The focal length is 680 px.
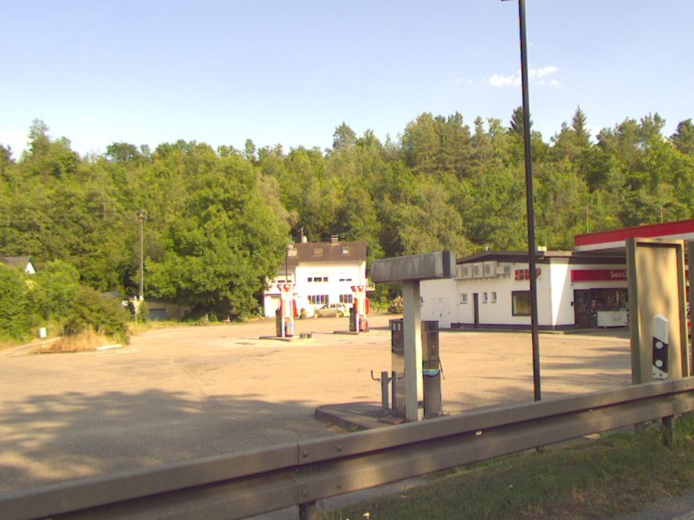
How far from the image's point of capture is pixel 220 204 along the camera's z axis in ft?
230

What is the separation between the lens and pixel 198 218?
70462 millimetres

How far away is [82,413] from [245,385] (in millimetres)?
4460

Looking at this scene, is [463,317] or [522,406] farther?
[463,317]

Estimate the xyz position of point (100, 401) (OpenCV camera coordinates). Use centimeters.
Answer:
(-515, 283, 1435)

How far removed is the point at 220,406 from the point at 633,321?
8.13m

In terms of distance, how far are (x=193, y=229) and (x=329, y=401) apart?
57.6m

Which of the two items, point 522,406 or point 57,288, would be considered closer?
point 522,406

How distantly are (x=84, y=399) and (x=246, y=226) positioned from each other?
2215 inches

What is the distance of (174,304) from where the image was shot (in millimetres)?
75564

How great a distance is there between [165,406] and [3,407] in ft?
11.1

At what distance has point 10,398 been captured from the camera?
15.0m

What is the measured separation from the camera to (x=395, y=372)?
10590 millimetres

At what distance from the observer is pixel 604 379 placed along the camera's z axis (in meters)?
15.4

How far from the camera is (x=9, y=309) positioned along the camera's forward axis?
143 feet

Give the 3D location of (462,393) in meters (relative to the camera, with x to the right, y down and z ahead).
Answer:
(2.31, 2.56, 13.49)

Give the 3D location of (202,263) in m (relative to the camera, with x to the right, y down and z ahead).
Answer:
(-13.99, 0.32, 66.73)

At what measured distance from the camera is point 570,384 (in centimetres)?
1450

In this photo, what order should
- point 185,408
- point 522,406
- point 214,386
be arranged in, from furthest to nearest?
1. point 214,386
2. point 185,408
3. point 522,406

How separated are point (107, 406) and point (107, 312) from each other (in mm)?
25756

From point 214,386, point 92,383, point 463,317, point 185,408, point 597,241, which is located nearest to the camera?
point 185,408

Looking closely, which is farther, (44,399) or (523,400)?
(44,399)

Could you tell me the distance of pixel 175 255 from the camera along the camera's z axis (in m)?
68.7
